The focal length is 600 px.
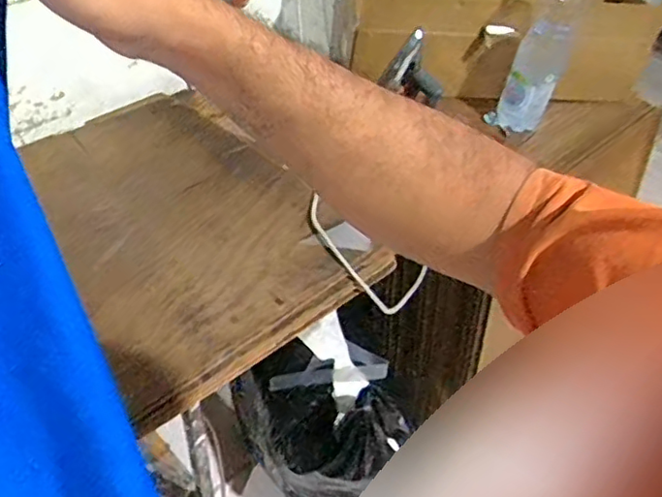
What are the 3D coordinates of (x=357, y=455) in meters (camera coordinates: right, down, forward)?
(0.048, 0.387, 1.151)

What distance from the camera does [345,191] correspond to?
350 mm

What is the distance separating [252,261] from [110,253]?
0.218 metres

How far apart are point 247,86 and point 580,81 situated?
3.662 ft

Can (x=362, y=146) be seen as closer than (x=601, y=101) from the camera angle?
Yes

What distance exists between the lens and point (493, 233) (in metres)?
0.359

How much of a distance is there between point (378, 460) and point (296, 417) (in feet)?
0.686

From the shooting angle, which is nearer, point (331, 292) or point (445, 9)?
point (331, 292)

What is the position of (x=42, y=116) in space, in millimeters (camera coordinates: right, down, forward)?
(-568, -259, 1158)

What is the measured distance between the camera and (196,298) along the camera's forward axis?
2.828 feet

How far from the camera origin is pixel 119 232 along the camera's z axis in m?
0.919

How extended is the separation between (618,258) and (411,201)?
0.111m

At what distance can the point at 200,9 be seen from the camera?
0.928 feet

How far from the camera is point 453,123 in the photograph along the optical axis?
1.145ft

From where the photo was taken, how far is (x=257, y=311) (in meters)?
0.863

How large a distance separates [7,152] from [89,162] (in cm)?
92.6

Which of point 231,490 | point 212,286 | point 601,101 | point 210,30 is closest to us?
point 210,30

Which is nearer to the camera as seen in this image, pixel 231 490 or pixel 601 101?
pixel 601 101

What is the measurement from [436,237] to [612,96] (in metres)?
1.116

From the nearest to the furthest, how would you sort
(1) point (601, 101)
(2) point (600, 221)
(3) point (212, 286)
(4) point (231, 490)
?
(2) point (600, 221) → (3) point (212, 286) → (1) point (601, 101) → (4) point (231, 490)

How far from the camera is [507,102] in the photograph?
117.5cm

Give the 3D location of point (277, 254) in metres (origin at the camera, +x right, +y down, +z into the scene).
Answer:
(-0.084, 0.009, 0.945)

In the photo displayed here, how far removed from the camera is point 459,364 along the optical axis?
4.508ft
